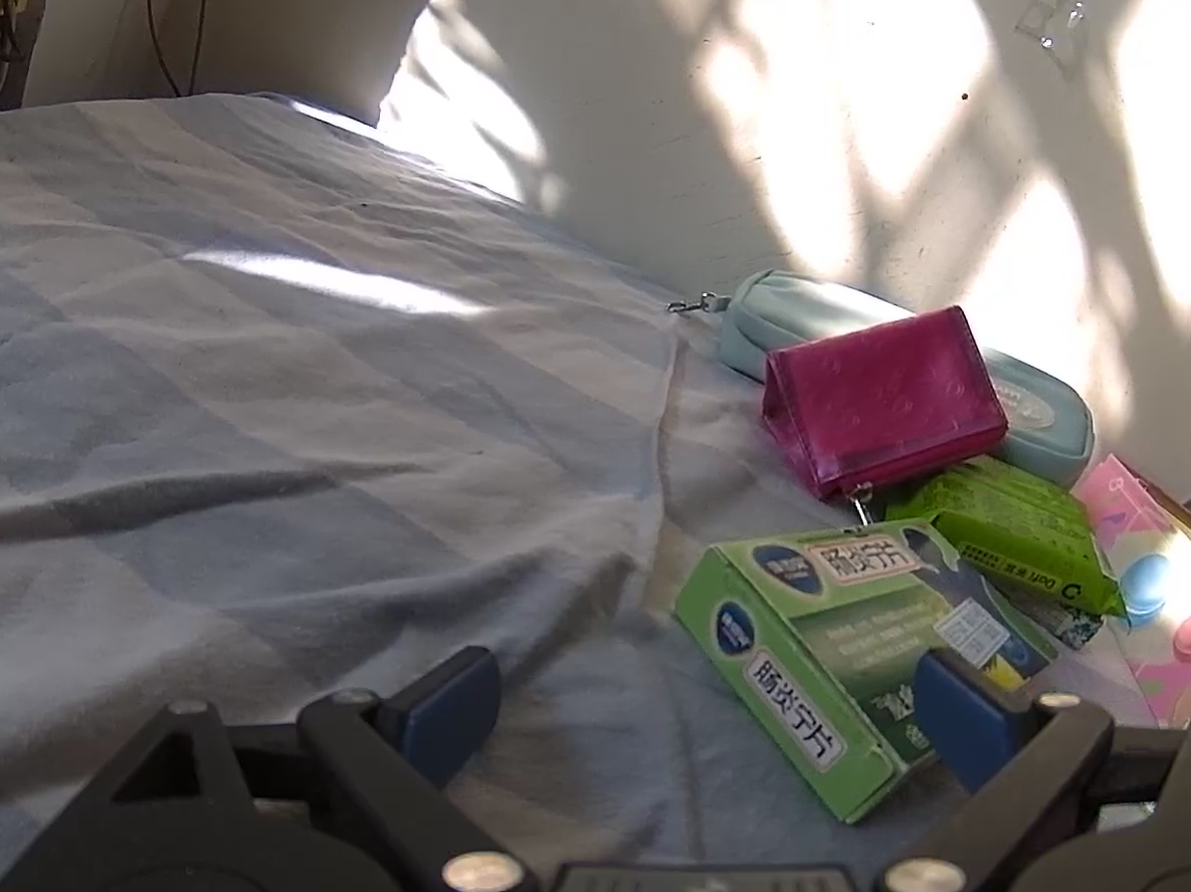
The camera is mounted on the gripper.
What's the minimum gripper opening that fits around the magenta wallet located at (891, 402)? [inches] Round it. I'd put it at 3 inches.
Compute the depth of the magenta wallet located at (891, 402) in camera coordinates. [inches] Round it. 13 inches from the camera.
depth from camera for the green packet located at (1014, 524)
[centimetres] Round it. I'd estimate 31 centimetres.
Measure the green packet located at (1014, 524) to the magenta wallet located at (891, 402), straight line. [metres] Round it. About 0.08 metres apart.
